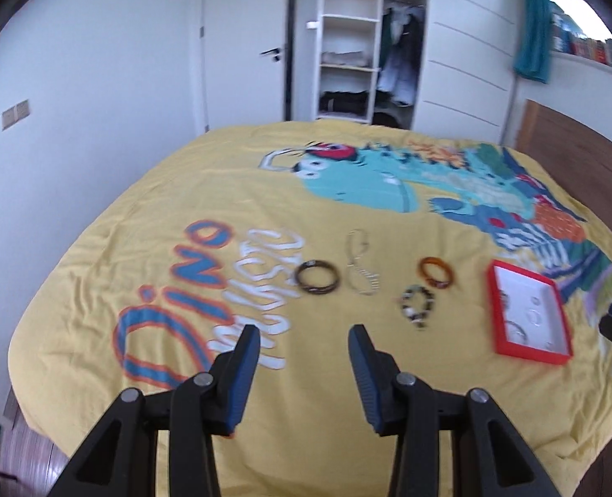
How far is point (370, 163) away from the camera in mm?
813

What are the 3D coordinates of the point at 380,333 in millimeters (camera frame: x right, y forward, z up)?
(110, 349, -123)

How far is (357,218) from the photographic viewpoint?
1.838ft

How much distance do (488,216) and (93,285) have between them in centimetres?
102.0

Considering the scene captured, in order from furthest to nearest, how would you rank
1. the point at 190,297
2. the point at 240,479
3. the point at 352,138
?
the point at 352,138, the point at 190,297, the point at 240,479

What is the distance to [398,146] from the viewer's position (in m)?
0.999

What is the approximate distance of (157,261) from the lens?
437 mm

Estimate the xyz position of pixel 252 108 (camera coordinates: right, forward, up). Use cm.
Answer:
(-44.2, 189.6, 118.4)

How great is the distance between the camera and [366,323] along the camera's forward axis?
14.28 inches

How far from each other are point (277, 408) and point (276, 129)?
1182mm

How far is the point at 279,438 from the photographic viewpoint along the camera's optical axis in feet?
0.740

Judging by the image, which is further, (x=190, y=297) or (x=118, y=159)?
(x=118, y=159)

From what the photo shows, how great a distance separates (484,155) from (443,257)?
3.145ft

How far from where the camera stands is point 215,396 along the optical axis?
0.069m

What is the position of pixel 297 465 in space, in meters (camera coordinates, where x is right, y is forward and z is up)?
(-0.008, 0.202, -0.233)

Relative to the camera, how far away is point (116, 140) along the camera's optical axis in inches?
48.12

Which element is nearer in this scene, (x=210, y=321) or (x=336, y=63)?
(x=210, y=321)

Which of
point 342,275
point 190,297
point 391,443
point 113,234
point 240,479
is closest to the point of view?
point 240,479

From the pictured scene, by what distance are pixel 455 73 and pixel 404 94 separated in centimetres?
41.9

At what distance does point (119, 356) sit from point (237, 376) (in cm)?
34.1

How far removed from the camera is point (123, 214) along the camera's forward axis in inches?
22.39

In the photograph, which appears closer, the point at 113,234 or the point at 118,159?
the point at 113,234

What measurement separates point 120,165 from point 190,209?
4.301ft
